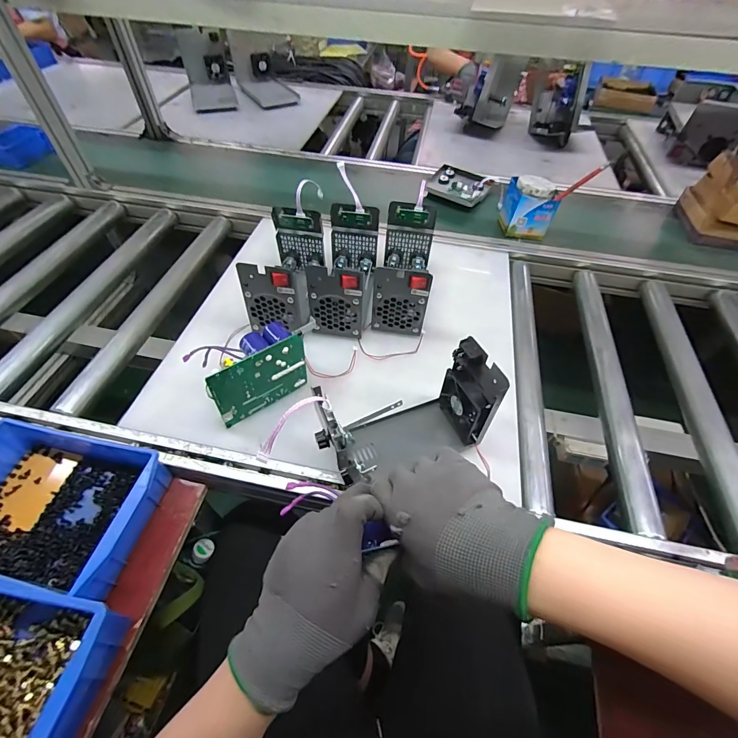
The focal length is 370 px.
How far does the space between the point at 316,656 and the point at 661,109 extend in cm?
205.5

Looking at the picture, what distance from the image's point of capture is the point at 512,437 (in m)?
0.573

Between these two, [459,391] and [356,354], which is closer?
[459,391]

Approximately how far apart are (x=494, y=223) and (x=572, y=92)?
59.6 centimetres

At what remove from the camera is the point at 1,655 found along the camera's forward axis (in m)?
0.407

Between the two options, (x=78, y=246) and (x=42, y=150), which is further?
(x=42, y=150)

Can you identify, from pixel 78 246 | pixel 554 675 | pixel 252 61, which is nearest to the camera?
pixel 554 675

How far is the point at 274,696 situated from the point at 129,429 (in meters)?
0.444

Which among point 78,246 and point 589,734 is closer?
point 589,734

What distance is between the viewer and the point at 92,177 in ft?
3.028

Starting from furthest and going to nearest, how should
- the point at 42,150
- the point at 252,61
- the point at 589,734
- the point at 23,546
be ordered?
the point at 252,61 > the point at 42,150 > the point at 589,734 > the point at 23,546

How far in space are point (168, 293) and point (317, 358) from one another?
39.9cm

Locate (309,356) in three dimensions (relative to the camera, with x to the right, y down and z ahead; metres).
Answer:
(-0.101, -0.021, 0.630)

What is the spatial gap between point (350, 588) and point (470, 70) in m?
1.657

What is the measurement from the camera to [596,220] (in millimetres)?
1836

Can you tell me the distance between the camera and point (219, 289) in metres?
0.757

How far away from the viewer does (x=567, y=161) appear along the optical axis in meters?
1.225

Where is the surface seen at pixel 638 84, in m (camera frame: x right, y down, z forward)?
(1.082, -1.142, 1.484)

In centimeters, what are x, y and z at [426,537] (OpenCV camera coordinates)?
(4.1, 12.1, 26.5)

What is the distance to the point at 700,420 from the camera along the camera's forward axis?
0.641 m

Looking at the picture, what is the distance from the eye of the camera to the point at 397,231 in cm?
74.5

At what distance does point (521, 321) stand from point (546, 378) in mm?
475

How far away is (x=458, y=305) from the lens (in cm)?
73.9
